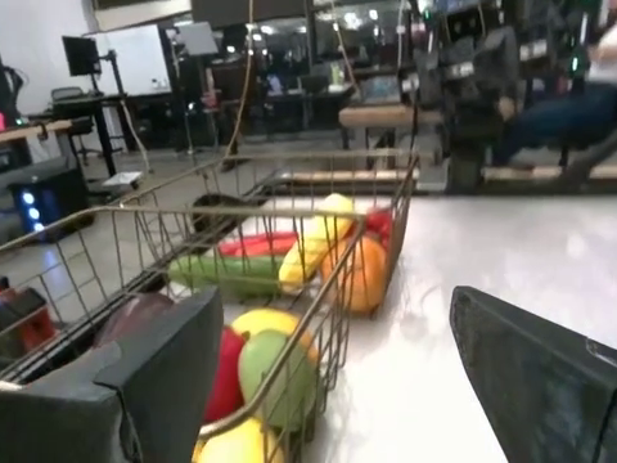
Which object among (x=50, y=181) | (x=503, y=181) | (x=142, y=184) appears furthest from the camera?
(x=142, y=184)

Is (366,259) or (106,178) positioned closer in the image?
(366,259)

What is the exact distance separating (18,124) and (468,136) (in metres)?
3.838

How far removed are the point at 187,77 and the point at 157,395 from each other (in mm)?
4924

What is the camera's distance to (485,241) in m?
0.543

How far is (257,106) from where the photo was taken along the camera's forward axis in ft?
14.971

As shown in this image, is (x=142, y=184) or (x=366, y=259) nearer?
(x=366, y=259)

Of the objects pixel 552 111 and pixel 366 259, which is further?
pixel 552 111

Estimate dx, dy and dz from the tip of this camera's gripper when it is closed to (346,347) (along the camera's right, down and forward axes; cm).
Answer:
(2.6, 8.2, 25.7)

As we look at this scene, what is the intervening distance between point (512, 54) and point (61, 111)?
414.5 cm

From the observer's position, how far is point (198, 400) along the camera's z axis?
0.087m

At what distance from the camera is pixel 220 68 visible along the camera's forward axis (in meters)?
4.362

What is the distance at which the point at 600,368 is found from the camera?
6.4 centimetres

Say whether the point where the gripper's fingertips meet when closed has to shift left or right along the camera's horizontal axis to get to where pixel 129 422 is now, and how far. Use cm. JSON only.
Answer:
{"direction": "left", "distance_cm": 3.4}

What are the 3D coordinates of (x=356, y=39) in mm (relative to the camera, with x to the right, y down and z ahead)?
(465, -1868, 4064)

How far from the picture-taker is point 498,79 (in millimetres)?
496

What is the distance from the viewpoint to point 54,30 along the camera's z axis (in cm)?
421.7

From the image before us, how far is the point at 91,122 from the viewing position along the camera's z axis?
3878 mm

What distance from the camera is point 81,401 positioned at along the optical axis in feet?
0.163

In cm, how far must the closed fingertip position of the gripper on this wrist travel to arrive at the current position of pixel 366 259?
26.5

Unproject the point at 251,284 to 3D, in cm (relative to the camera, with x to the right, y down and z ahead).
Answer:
(-5.7, 5.3, 41.4)

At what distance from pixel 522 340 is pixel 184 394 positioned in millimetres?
65

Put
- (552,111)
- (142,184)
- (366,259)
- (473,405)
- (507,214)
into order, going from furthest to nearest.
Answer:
(142,184), (552,111), (507,214), (366,259), (473,405)

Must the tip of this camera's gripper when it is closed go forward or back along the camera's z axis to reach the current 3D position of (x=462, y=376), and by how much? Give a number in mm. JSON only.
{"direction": "forward", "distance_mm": 213}

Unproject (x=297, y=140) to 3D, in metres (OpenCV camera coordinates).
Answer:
(-0.126, -1.008, 4.649)

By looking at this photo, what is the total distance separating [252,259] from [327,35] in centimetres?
422.5
